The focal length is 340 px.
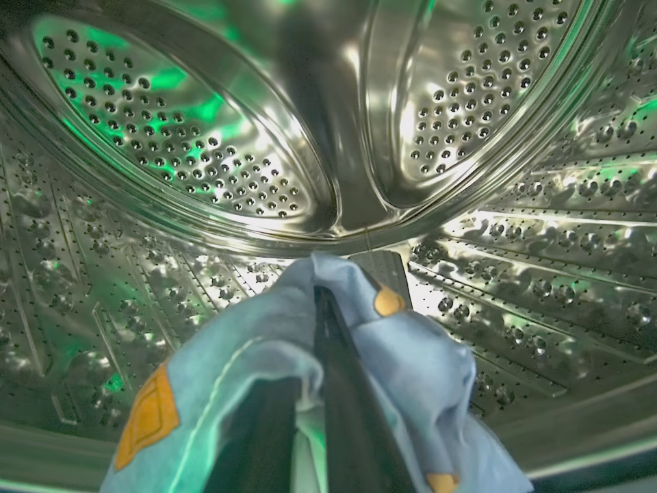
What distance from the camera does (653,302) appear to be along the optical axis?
0.193 metres

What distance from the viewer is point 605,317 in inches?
8.36

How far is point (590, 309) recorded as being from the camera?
0.725ft

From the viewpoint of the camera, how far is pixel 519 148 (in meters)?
0.294

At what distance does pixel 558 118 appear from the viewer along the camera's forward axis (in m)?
0.273

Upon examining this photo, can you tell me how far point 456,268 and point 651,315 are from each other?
0.142 m

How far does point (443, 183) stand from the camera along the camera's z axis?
328 millimetres

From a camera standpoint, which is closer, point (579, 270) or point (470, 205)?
point (579, 270)

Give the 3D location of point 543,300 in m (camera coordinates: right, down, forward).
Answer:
(0.157, 0.040, 0.249)

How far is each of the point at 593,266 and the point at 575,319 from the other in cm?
3.8

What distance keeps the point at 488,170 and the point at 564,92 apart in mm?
82

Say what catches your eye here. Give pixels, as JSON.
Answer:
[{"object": "clothes", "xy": [415, 355]}]

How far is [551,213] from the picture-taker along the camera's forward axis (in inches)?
10.39

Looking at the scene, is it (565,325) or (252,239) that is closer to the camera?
(565,325)

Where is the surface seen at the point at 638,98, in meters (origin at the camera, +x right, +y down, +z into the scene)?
(0.209, -0.100, 0.220)

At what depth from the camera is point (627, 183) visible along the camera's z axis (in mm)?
220

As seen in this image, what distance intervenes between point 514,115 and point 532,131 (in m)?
0.020
